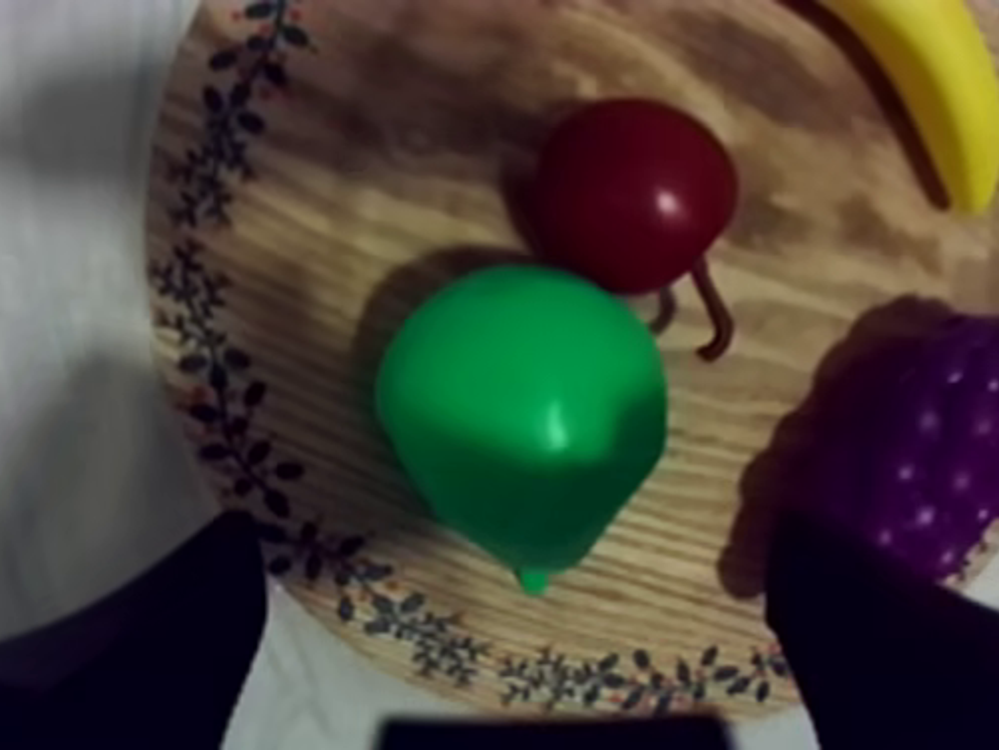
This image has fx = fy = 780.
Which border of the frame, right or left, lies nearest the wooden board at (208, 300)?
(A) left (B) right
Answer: (A) left
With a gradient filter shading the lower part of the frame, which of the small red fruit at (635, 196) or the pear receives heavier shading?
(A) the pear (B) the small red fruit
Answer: (A) the pear
